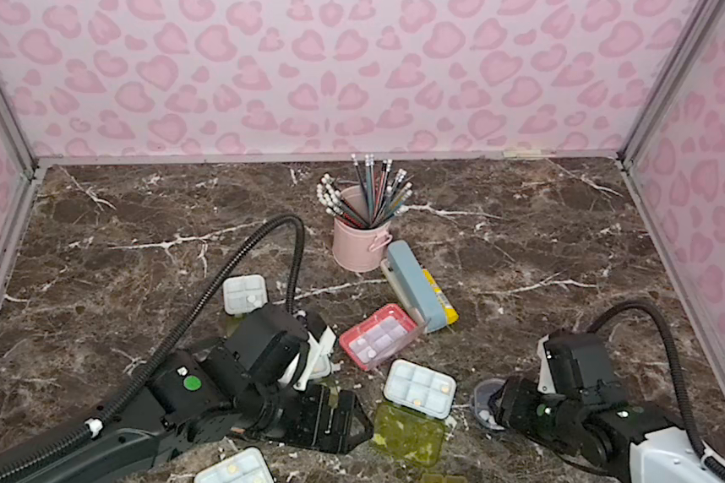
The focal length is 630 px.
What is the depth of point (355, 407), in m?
0.678
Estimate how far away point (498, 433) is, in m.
0.892
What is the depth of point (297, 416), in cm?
66.9
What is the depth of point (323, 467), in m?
0.864
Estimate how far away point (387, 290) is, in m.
1.044
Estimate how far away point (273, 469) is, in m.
0.859
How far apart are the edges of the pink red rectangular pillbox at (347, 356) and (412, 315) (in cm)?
12.1
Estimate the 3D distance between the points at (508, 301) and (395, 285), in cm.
18.4
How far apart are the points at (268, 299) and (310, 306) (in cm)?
7.0
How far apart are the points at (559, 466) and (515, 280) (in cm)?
30.3
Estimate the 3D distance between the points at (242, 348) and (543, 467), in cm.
51.8
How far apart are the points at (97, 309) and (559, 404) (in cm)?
69.8
